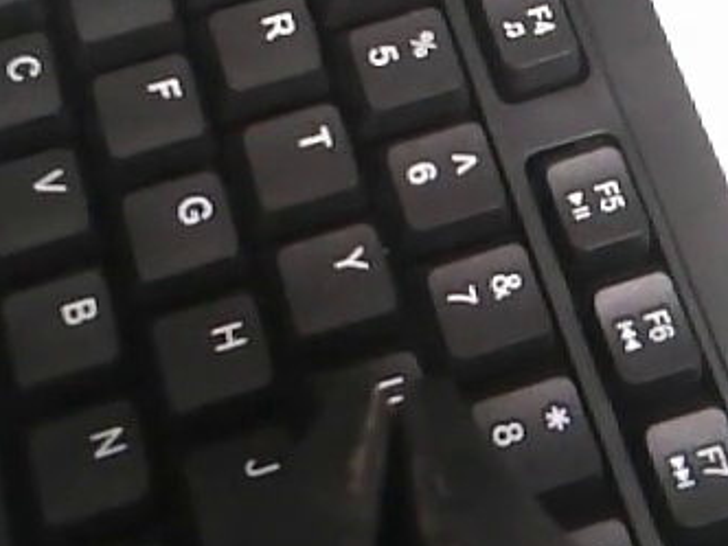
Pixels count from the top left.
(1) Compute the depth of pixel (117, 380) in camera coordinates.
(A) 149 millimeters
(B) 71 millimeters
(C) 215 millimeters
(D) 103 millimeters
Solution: A
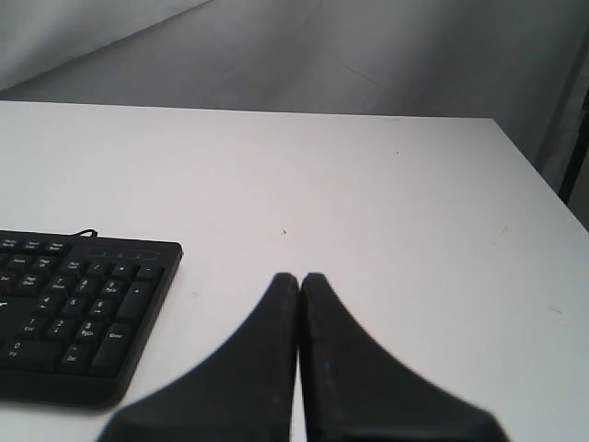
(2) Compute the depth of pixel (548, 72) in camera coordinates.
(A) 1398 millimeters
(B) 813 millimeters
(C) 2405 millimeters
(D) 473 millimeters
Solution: B
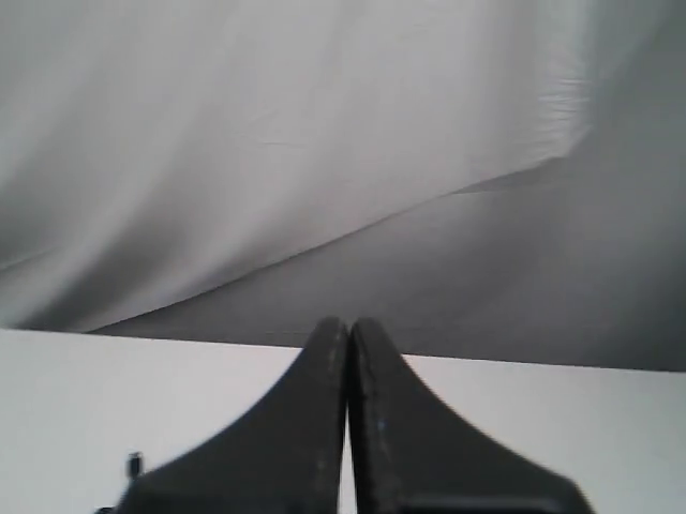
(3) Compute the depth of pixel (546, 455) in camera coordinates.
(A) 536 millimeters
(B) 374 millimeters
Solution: A
